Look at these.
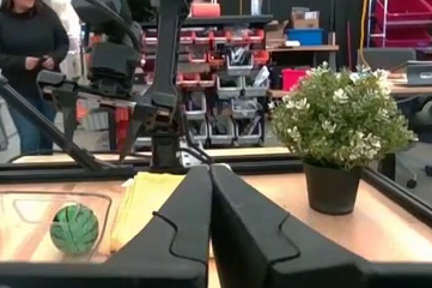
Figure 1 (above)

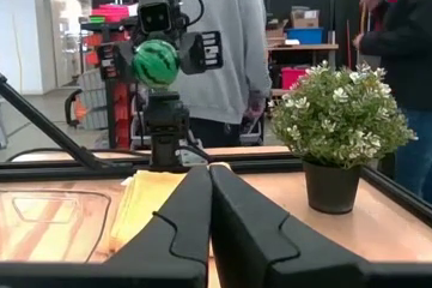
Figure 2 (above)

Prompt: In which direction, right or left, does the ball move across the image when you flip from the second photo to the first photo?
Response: left

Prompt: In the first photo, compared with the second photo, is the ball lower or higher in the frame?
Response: lower

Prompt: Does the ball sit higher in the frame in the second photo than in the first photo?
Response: yes

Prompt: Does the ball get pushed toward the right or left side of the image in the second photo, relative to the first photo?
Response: right

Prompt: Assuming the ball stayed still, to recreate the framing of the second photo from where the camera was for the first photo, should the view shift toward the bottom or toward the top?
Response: toward the bottom

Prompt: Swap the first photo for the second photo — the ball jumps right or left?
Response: right

